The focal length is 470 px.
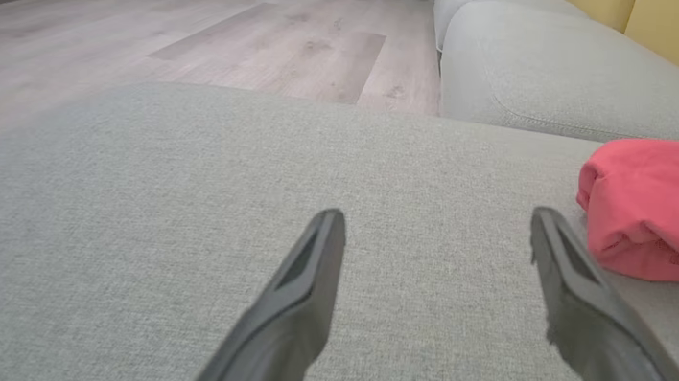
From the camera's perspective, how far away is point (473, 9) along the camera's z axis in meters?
1.392

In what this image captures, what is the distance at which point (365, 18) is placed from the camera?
2665 millimetres

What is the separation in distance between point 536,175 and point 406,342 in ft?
0.684

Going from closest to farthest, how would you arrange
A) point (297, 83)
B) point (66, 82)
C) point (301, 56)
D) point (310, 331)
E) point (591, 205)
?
1. point (310, 331)
2. point (591, 205)
3. point (66, 82)
4. point (297, 83)
5. point (301, 56)

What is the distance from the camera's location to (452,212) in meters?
0.311

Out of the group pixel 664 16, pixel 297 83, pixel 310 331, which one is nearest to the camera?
pixel 310 331

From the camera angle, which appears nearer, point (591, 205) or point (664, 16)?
point (591, 205)

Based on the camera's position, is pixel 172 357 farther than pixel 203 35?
No

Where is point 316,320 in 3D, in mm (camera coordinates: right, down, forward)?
(-4, 23, 84)

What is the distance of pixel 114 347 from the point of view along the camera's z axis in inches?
8.88

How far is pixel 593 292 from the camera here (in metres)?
0.072

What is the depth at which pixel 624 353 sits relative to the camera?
6.2 cm

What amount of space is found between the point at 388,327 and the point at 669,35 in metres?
1.402

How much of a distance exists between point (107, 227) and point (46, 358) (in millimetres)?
87

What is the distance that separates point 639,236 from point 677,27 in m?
1.288

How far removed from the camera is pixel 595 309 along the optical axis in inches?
2.73

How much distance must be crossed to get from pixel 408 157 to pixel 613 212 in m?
0.177

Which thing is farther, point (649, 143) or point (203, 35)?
point (203, 35)

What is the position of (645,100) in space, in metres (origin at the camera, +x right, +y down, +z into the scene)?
(0.491, -0.146, 0.672)

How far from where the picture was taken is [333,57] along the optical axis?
195.6 centimetres

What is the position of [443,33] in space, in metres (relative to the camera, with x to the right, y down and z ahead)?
(0.409, -0.623, 1.801)

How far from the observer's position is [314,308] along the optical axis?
0.082 meters

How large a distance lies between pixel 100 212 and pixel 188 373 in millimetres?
135
